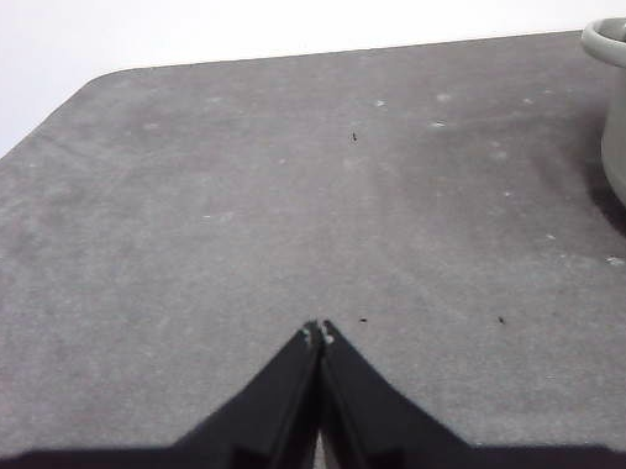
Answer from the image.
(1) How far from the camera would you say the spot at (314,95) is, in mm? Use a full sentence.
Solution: The spot at (314,95) has a depth from the camera of 623 millimeters.
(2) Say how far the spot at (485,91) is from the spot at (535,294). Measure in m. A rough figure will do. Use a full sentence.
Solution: A straight line from the spot at (485,91) to the spot at (535,294) would be 0.32 meters long.
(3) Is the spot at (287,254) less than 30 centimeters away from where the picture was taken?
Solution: no
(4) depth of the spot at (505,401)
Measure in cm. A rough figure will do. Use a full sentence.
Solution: Looking through the camera, the spot at (505,401) is about 26 centimeters away.
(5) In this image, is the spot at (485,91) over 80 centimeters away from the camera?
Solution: no
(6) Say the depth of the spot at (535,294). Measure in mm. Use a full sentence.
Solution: In camera coordinates, the spot at (535,294) has a depth of 313 millimeters.
